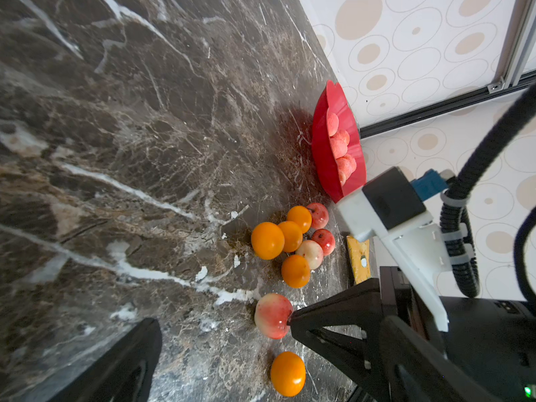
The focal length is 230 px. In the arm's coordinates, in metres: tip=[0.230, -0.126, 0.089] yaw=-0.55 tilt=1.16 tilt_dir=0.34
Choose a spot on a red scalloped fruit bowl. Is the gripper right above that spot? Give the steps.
Red scalloped fruit bowl: at (328, 168)
Going straight down, the gripper lands at: (159, 313)
Offset right in the image: about 0.228 m
Offset up in the image: about 0.174 m
Image right, in the arm's axes = (cos(yaw), sin(yaw)) = (cos(-0.55), sin(-0.55)) = (0.853, -0.523)
Image up, in the arm's axes = (-sin(yaw), cos(yaw)) = (0.523, 0.853)
Move = offset right * image right + offset up * image up = 0.228 * (0.853, -0.523) + 0.174 * (0.523, 0.853) = (0.285, 0.029) m
New position = tip + move = (0.230, -0.126) + (0.285, 0.029) = (0.515, -0.097) m
Length of the move = sqrt(0.285^2 + 0.029^2) = 0.286 m
Lined up (within 0.02 m)? 0.286 >= 0.02, so no
